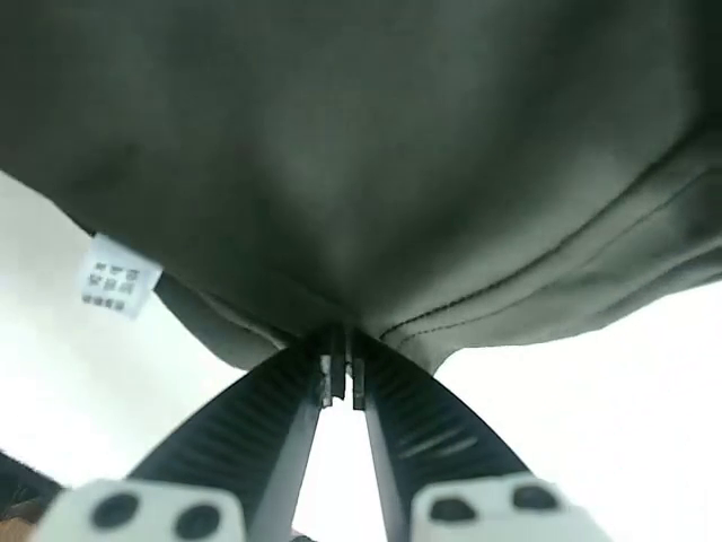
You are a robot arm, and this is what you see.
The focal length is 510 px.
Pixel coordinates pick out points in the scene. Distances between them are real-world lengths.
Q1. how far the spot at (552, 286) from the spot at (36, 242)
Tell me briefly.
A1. roughly 6.0 inches

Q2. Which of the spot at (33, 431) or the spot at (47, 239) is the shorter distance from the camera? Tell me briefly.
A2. The spot at (47, 239), I think.

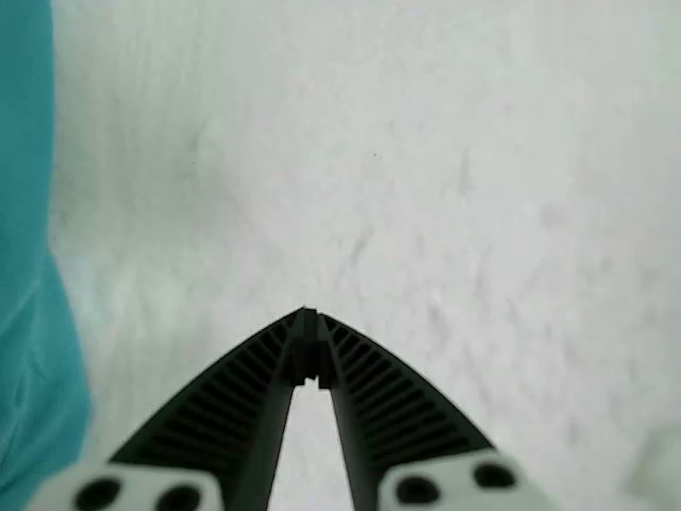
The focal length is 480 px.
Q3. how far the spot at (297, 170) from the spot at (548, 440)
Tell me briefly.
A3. roughly 5.5 inches

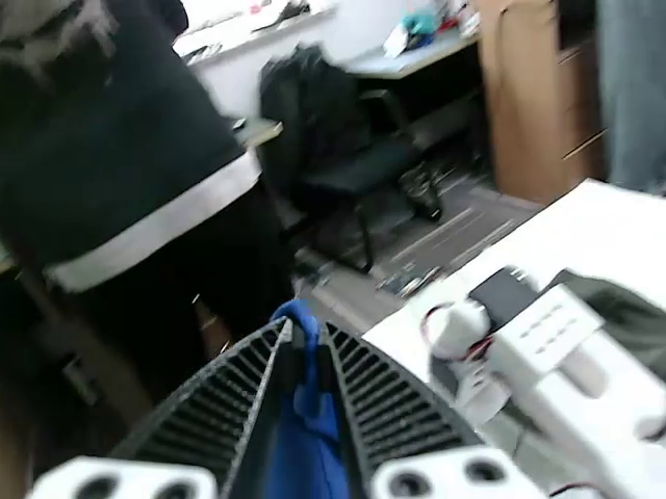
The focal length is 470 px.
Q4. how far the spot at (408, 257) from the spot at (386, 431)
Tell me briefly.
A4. roughly 77.9 inches

